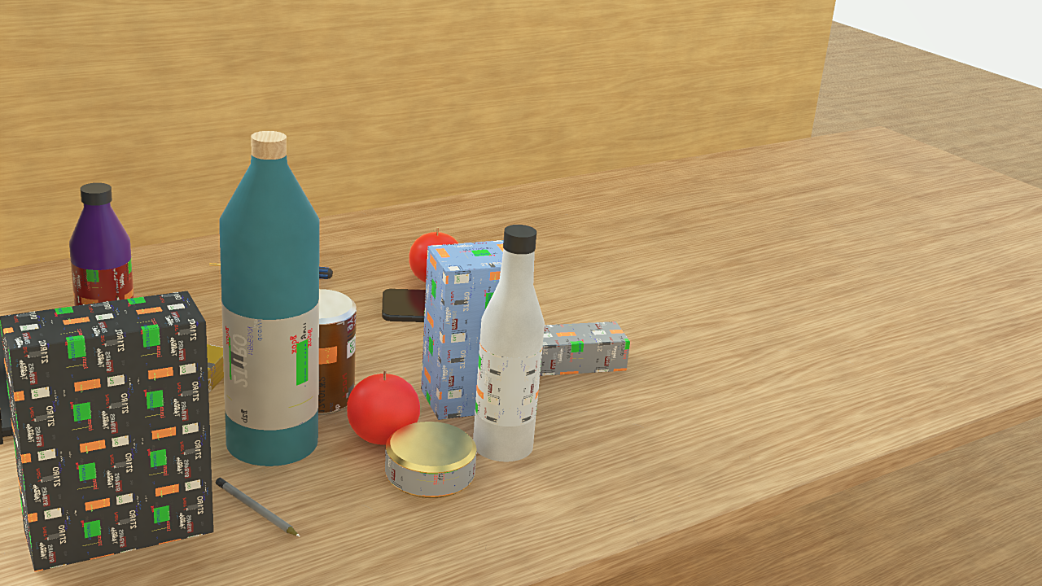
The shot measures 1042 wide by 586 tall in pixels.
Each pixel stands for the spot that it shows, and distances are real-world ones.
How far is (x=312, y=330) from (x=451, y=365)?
0.165 meters

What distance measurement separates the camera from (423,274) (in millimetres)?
1538

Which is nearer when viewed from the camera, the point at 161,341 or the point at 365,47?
the point at 161,341

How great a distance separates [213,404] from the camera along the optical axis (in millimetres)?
1270

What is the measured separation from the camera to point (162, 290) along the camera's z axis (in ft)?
4.901

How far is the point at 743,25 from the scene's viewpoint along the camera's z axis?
2.272 meters

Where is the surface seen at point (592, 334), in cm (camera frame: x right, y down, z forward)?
(7.9, 4.6, 139.2)

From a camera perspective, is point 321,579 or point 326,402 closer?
point 321,579

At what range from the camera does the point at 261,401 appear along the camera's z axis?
1.149 meters

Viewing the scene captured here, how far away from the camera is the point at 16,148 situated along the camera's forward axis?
1638 mm

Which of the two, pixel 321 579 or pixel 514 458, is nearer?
pixel 321 579

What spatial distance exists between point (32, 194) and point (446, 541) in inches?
35.25

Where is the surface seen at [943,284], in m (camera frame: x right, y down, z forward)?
(0.570, -0.012, 1.686)

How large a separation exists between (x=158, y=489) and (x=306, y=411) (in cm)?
17.8

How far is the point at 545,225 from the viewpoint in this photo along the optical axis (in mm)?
1766

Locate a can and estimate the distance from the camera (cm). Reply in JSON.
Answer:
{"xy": [430, 459], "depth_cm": 114.7}

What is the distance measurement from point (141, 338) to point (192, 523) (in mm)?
188

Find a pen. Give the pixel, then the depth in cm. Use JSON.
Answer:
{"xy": [256, 506], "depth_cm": 111.0}

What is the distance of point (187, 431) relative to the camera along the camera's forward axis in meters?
1.028
